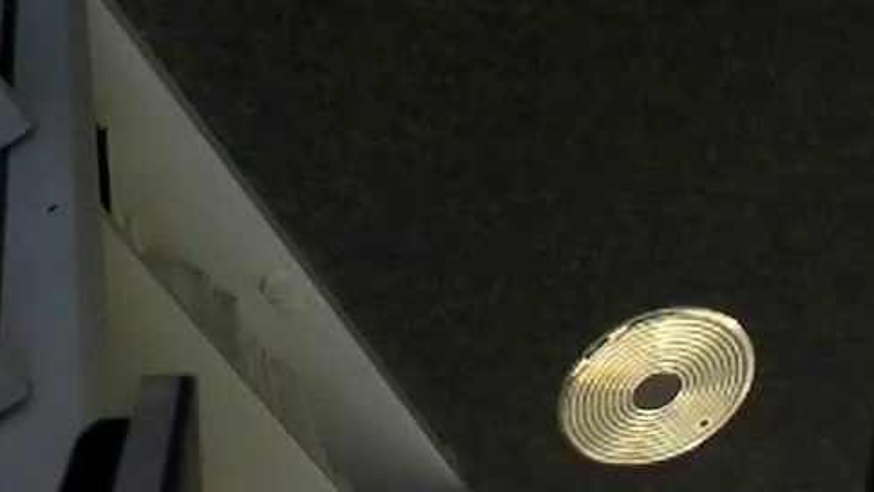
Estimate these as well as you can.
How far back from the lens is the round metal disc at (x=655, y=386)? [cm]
193.2 centimetres

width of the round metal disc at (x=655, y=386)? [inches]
12.4 inches

